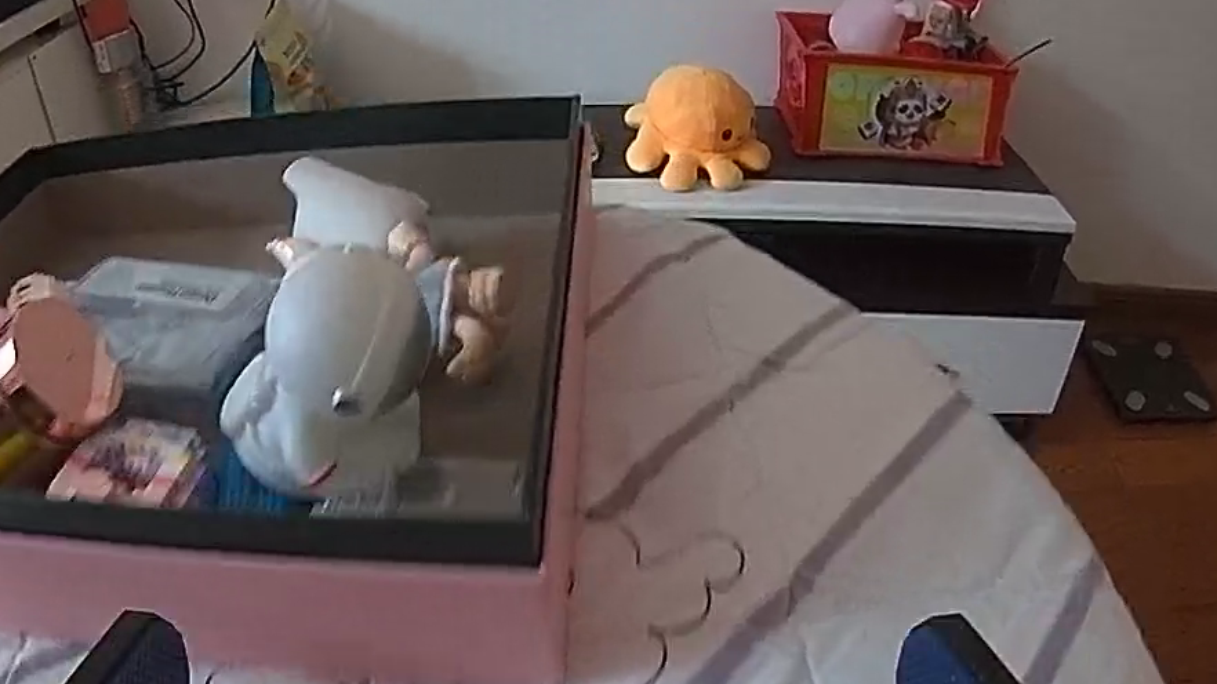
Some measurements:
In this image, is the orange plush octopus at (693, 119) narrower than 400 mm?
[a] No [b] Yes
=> b
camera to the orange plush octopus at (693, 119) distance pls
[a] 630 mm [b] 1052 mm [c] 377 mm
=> b
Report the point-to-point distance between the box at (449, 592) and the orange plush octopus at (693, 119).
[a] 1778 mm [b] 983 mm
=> b
